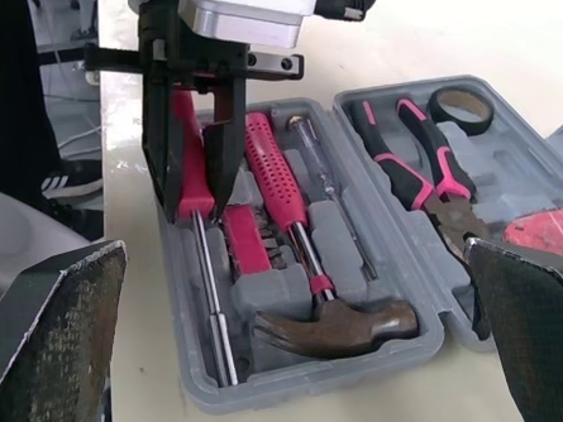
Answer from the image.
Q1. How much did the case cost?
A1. Can't tell from the photo.

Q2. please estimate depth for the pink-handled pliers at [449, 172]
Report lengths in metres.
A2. 0.30 m

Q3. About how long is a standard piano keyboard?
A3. About 1.2 metres.

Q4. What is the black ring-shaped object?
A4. A roll of tape.

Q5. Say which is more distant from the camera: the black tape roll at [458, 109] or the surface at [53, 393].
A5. the black tape roll at [458, 109]

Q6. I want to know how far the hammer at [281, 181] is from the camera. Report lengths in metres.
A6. 0.29 m

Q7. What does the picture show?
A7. A black gripper holds a pink-handled tool over an open grey case of hand tools on a pale table.

